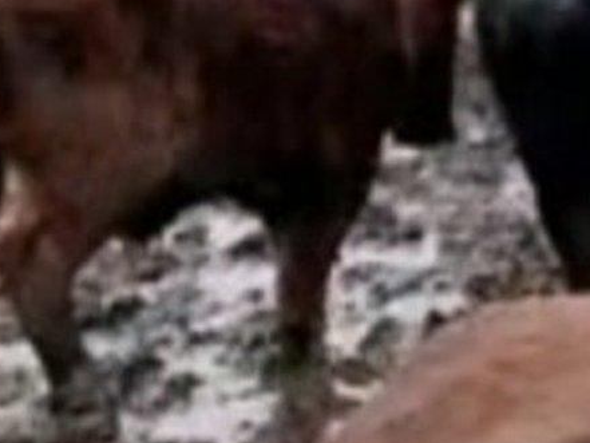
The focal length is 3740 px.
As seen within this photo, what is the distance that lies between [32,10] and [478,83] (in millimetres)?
6501

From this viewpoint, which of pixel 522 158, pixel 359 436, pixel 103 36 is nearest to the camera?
pixel 359 436

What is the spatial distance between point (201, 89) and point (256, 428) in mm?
772

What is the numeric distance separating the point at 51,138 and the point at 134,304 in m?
2.17

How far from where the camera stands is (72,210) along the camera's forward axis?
25.4 ft

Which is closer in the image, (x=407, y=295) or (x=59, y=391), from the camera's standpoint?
(x=59, y=391)

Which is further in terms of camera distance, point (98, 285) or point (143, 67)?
point (98, 285)

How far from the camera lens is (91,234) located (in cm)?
778

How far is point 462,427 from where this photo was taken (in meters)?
2.76

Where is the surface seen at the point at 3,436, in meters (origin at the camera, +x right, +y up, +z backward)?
(-0.64, -0.47, -8.22)

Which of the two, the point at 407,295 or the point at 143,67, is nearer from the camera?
the point at 143,67

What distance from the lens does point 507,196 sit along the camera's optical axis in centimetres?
1139

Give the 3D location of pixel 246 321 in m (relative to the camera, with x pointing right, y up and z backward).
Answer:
(-0.12, -0.25, -9.50)

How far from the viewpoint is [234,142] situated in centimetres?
844

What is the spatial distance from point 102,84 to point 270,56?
0.88m

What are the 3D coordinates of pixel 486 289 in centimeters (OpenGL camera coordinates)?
(50, -18, -976)

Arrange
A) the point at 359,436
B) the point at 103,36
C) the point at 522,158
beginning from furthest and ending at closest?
the point at 522,158, the point at 103,36, the point at 359,436

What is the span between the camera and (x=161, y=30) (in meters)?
8.01

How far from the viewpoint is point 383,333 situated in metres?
9.26

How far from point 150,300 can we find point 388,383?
673 cm

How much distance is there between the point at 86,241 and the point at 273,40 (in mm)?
950

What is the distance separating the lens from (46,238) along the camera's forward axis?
7.72 m

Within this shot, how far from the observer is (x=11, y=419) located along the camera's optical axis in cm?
839
